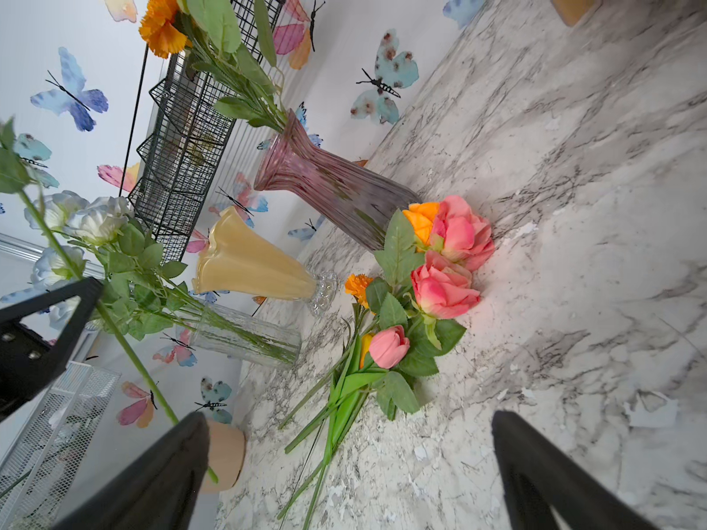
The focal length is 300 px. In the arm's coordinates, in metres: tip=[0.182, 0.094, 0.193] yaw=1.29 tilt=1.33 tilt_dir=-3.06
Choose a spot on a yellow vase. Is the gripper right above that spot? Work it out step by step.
Yellow vase: at (241, 263)
Where the gripper would land: (603, 476)
Gap right in the picture: about -0.299 m
Gap up in the picture: about 0.264 m
Picture right, in the arm's axes = (cos(yaw), sin(yaw)) = (cos(1.29), sin(1.29)) = (0.277, 0.961)
Picture up, in the arm's axes = (-sin(yaw), cos(yaw)) = (-0.961, 0.277)
Move = gap right * picture right + gap up * picture up = -0.299 * (0.277, 0.961) + 0.264 * (-0.961, 0.277) = (-0.337, -0.214) m
Target = tip + move = (0.182, 0.094) + (-0.337, -0.214) = (-0.155, -0.120) m
Distance to move = sqrt((-0.337)^2 + (-0.214)^2) = 0.399 m
Lined up (within 0.02 m)? 0.399 >= 0.02, so no
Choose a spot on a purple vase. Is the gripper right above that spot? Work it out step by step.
Purple vase: at (354, 195)
Where the gripper would land: (603, 476)
Gap right in the picture: about -0.104 m
Gap up in the picture: about 0.274 m
Picture right, in the arm's axes = (cos(yaw), sin(yaw)) = (cos(1.29), sin(1.29)) = (0.277, 0.961)
Picture up, in the arm's axes = (-sin(yaw), cos(yaw)) = (-0.961, 0.277)
Move = gap right * picture right + gap up * picture up = -0.104 * (0.277, 0.961) + 0.274 * (-0.961, 0.277) = (-0.292, -0.024) m
Target = tip + move = (0.182, 0.094) + (-0.292, -0.024) = (-0.110, 0.070) m
Distance to move = sqrt((-0.292)^2 + (-0.024)^2) = 0.293 m
Lined up (within 0.02 m)? 0.293 >= 0.02, so no
